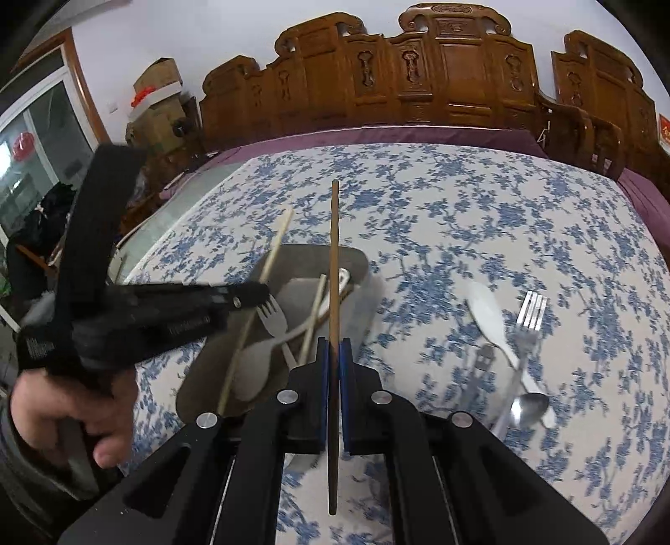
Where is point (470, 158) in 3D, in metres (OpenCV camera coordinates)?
(0.282, -0.256, 0.433)

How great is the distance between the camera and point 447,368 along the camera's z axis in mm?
198

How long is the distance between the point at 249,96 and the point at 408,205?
150.8 centimetres

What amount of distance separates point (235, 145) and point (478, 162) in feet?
5.273

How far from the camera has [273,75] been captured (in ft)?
3.627

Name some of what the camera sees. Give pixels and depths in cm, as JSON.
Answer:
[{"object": "darker brown chopstick", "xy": [335, 250], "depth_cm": 15.4}, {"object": "metal spoon", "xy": [529, 403], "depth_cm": 15.0}, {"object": "metal fork", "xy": [529, 318], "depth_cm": 20.0}]

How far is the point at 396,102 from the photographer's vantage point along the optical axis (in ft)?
3.161

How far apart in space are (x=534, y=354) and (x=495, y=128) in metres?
1.101

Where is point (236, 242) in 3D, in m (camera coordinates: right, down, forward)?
(-0.162, -0.067, 0.406)

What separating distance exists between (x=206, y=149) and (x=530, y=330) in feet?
7.046

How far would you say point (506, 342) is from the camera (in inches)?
7.64

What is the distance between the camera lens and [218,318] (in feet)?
0.386

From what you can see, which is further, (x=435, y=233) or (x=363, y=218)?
(x=363, y=218)

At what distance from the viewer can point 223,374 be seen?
224 millimetres

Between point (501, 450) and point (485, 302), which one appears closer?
point (501, 450)

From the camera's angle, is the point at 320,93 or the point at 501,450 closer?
the point at 501,450

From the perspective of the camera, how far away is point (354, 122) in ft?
3.651

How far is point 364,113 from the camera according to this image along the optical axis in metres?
1.060
